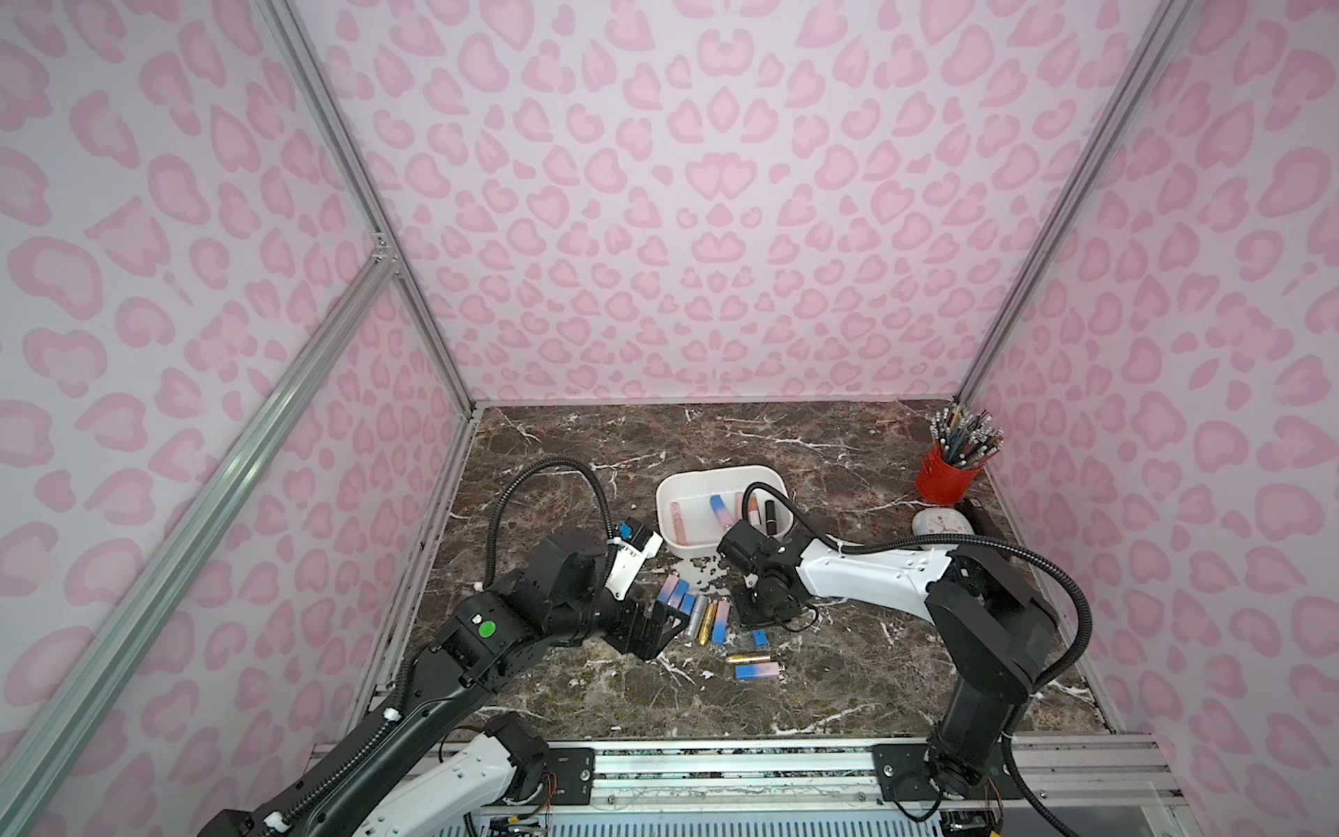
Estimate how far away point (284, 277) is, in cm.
74.0
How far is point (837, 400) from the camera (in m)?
1.252
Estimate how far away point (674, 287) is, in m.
1.061
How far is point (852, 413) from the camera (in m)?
1.221
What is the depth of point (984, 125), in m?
0.833
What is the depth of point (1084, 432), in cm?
92.4
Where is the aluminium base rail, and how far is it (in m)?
(1074, 775), 0.763 m
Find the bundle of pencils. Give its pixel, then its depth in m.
(971, 437), 0.922 m
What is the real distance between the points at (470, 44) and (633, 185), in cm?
29.6
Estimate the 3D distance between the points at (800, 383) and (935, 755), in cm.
79.9
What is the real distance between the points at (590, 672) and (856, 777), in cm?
43.0
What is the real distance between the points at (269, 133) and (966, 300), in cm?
121.0
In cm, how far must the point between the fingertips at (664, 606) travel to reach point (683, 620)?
5.2
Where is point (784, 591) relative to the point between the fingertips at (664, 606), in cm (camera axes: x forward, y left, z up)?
-4.3, -15.4, 3.3
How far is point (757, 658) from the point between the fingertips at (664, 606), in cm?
24.2
